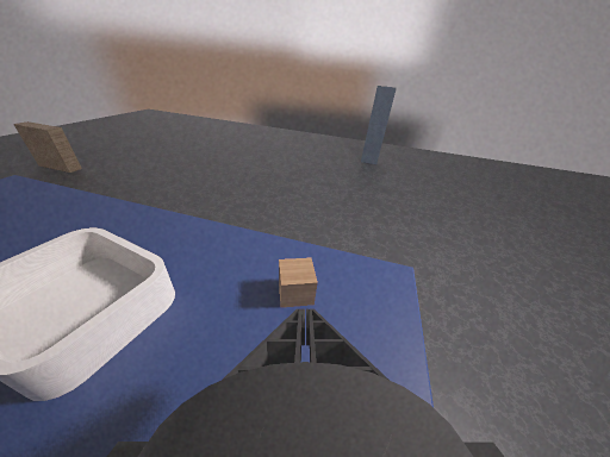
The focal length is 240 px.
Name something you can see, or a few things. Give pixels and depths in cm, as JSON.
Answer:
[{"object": "tray", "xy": [69, 298], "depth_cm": 22.4}, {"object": "cube", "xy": [297, 282], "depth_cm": 22.0}]

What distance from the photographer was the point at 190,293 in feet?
0.794

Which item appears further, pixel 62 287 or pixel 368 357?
pixel 62 287

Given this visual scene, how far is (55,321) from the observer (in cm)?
20.5

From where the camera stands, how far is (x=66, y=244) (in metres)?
0.239

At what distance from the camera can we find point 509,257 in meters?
1.829

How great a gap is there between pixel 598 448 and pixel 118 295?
66.08 inches

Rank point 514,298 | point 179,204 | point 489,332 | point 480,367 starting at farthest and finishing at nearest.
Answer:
point 179,204 > point 514,298 > point 489,332 > point 480,367

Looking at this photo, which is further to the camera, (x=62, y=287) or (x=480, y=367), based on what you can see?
(x=480, y=367)

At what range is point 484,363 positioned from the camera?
114.5cm

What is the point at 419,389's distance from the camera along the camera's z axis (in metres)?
0.185

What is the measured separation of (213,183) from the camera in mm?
2474

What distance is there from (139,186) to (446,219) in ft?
9.778

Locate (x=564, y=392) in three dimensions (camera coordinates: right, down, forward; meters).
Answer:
(1.173, 0.742, 1.066)

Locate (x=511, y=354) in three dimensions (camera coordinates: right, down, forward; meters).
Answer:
(1.048, 0.638, 1.194)

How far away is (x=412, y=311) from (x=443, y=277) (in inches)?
63.30

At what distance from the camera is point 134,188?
7.453ft

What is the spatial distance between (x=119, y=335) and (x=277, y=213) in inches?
75.77
